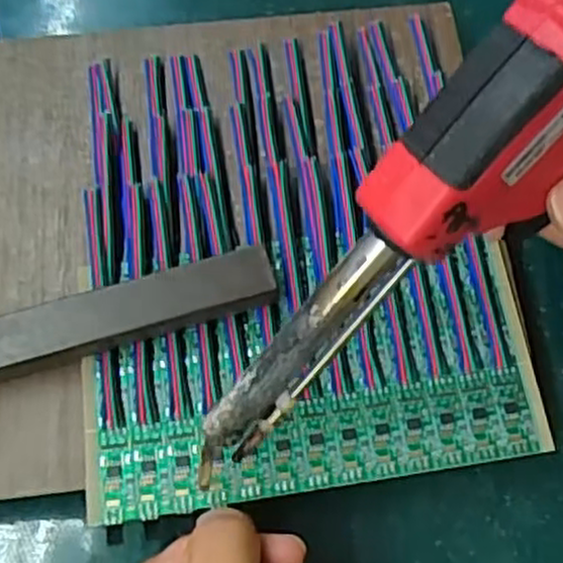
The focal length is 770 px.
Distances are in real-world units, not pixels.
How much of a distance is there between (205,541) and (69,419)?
0.250ft

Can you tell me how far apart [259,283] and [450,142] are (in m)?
0.100

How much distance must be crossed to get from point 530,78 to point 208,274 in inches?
5.33

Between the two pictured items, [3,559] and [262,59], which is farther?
[262,59]

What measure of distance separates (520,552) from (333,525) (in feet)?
0.234

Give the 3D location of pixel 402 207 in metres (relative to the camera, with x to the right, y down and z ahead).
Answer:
(0.034, -0.021, 0.213)

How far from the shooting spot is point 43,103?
33.8 cm

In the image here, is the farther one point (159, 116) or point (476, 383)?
point (159, 116)

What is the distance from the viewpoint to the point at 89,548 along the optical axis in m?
0.298

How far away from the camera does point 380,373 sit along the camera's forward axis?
28.8 centimetres

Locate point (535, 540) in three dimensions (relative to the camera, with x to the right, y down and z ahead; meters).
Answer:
(0.096, 0.098, 0.291)

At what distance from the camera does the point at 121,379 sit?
291 mm

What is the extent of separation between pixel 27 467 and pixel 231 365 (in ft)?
0.264

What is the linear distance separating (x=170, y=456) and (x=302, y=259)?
0.295ft

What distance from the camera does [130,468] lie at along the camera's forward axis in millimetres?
279

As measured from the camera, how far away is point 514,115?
0.200m

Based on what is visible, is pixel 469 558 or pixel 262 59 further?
pixel 262 59

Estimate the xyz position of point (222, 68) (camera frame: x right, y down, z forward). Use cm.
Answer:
(-2.6, -9.5, 34.2)

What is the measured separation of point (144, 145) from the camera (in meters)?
0.325

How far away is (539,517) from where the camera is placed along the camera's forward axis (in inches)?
11.59

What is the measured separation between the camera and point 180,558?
0.265m
